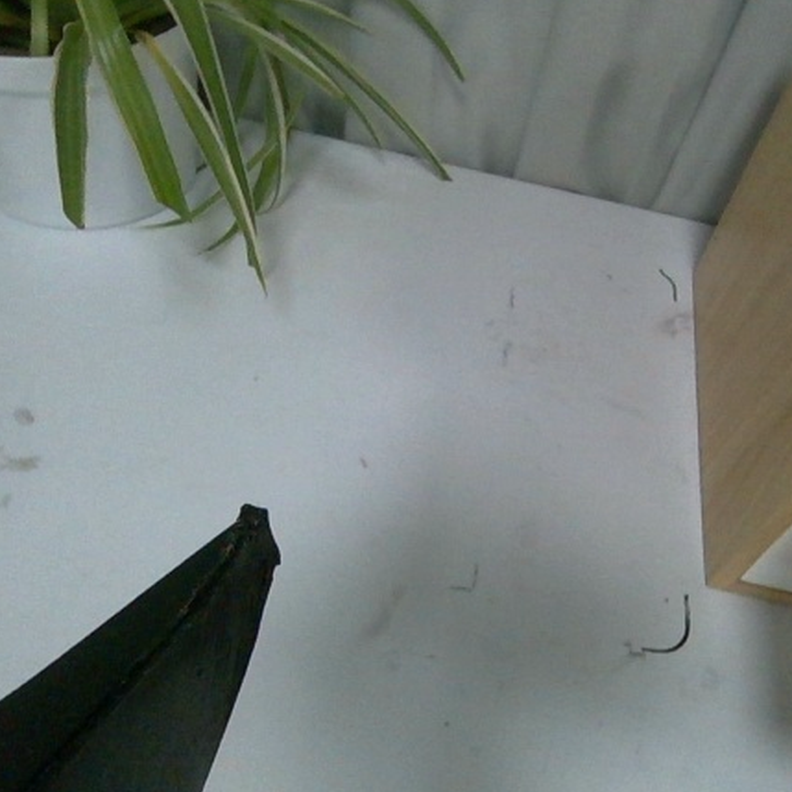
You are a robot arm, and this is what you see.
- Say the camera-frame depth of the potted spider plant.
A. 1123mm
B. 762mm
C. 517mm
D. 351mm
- D. 351mm
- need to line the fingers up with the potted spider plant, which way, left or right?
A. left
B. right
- A. left
